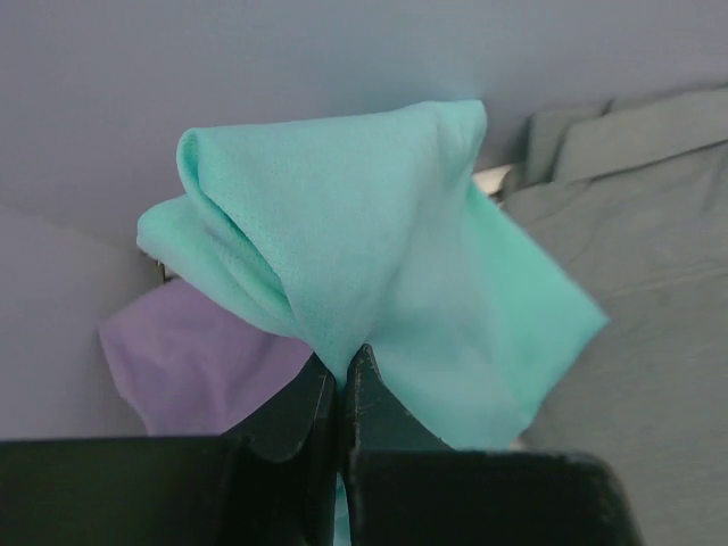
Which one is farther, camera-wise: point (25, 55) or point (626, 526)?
point (25, 55)

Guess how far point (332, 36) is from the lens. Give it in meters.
0.191m

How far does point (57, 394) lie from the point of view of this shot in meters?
0.285m

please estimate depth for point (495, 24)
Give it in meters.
0.202m

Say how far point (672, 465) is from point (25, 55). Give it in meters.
0.389m

